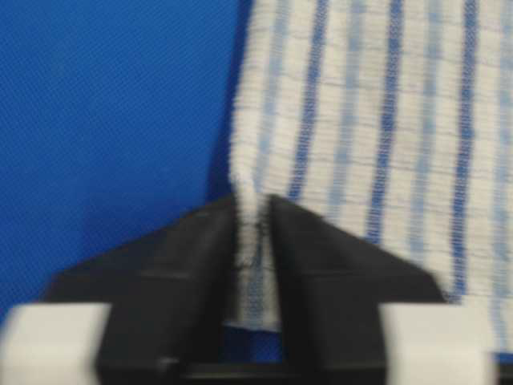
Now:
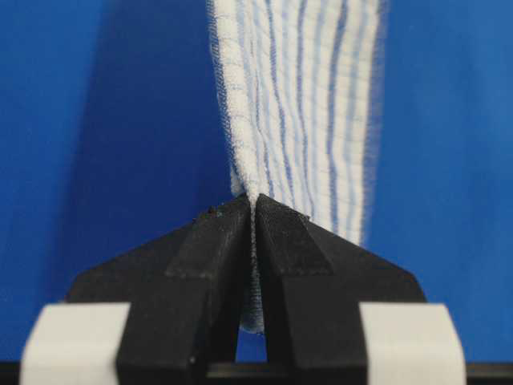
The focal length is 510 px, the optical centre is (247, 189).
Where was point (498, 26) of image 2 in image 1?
out of view
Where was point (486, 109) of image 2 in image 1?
out of view
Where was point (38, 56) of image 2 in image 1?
out of view
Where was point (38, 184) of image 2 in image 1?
out of view
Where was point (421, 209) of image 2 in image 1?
out of view
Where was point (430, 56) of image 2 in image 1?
out of view
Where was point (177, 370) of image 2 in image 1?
on the gripper
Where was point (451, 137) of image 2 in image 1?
out of view
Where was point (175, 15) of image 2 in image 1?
out of view
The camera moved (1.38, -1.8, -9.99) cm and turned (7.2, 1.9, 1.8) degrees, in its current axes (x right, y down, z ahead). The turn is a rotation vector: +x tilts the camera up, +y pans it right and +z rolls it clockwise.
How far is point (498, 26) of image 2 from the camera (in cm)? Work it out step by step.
Same point in image 1: out of view, so can't triangulate
Depth by eye: about 31.6 cm
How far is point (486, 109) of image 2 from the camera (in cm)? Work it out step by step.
Same point in image 1: out of view, so can't triangulate
Depth by eye: about 29.9 cm
